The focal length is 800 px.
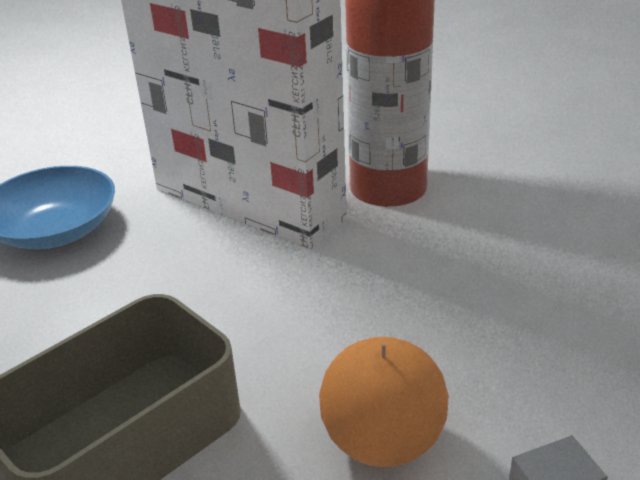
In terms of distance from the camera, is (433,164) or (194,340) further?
(433,164)

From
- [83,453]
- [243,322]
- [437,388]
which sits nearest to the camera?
[83,453]

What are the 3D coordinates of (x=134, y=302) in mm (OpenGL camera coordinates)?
(-130, -44, -560)

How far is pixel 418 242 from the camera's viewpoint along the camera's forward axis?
707 mm

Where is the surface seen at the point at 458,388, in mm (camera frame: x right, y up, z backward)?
(97, -105, -562)

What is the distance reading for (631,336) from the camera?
0.598 meters

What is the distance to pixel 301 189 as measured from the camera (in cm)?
67.2

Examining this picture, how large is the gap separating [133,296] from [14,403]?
0.527 ft

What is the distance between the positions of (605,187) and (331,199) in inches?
10.68

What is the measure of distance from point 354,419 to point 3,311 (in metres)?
0.337

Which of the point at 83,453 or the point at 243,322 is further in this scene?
the point at 243,322

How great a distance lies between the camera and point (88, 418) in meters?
0.550

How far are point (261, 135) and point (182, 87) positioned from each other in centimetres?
9.0

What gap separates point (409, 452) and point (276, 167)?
29.0 centimetres

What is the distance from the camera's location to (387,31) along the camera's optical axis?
0.657 m

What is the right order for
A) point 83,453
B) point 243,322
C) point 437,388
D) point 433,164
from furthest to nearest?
point 433,164 → point 243,322 → point 437,388 → point 83,453

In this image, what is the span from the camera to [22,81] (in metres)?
1.034

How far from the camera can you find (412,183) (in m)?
0.748

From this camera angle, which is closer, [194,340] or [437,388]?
[437,388]

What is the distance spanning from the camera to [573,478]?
1.471ft

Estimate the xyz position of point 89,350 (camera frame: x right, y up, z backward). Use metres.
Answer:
(-0.158, -0.076, -0.547)

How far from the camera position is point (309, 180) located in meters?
0.667

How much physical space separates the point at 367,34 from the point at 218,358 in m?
0.299
